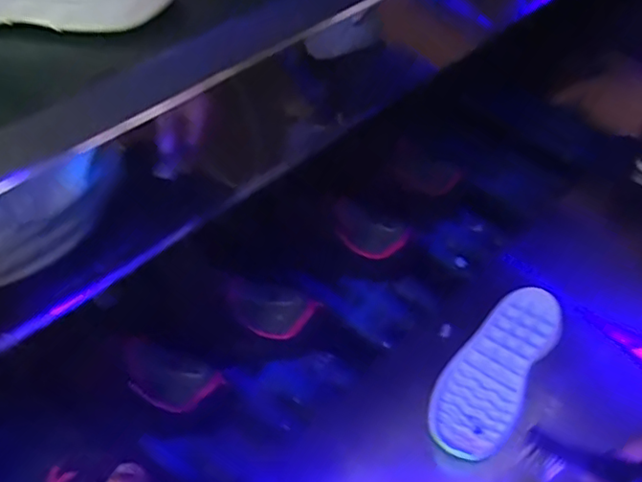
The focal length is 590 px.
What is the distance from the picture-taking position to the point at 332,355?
2.133ft

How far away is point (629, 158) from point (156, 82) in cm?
62.8

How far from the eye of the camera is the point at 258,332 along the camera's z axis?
62.0 centimetres

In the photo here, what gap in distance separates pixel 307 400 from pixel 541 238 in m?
0.53

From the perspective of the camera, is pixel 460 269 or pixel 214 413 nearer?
pixel 214 413

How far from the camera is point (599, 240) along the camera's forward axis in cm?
86.1

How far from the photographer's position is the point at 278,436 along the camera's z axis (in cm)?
60.8

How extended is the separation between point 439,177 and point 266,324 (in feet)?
1.00

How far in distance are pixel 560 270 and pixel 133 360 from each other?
69.8 centimetres

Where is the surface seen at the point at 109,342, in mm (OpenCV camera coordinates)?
(-202, 100, 594)

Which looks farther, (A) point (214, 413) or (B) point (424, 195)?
(B) point (424, 195)

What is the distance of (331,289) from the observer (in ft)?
2.40

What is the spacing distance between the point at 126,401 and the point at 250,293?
15.8 centimetres

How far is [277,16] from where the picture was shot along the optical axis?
21.03 inches

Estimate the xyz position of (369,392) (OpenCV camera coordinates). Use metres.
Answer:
(0.055, 0.167, 0.641)

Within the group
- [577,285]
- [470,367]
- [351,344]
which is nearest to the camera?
[470,367]

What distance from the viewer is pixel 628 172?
0.77 meters

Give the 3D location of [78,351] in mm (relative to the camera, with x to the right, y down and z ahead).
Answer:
(-231, 108, 597)

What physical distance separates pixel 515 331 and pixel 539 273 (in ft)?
1.44

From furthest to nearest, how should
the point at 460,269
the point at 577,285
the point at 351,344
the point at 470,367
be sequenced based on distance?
the point at 577,285 > the point at 460,269 > the point at 351,344 > the point at 470,367

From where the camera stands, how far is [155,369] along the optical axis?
1.903ft

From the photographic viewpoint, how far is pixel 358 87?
1067mm
